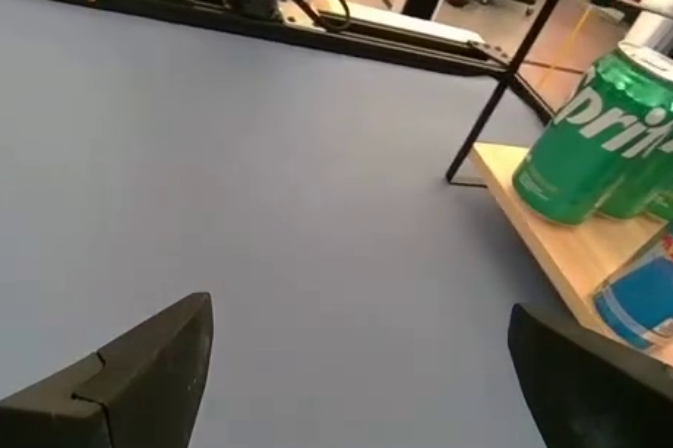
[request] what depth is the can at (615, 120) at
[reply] Around 11.9 inches.
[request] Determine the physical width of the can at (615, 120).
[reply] 2.2 inches, roughly.
